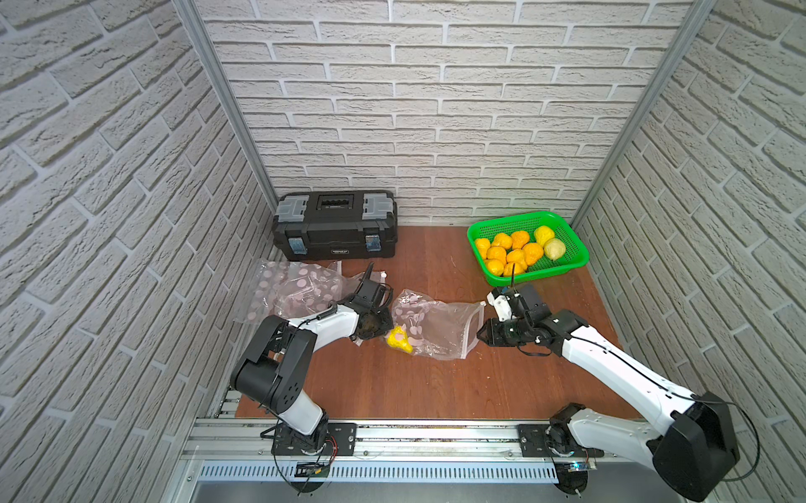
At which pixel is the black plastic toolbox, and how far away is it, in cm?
(338, 224), 99.2 cm
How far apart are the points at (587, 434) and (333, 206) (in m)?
0.922
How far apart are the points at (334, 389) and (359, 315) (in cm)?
30.5
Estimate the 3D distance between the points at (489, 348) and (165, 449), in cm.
83.1
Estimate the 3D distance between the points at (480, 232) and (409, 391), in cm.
60.1
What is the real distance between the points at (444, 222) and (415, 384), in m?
0.653
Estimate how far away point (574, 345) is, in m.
0.535
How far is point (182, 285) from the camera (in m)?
0.721
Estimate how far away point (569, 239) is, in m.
1.085
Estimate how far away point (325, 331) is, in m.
0.554
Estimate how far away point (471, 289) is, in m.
1.041
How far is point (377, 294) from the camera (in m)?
0.777
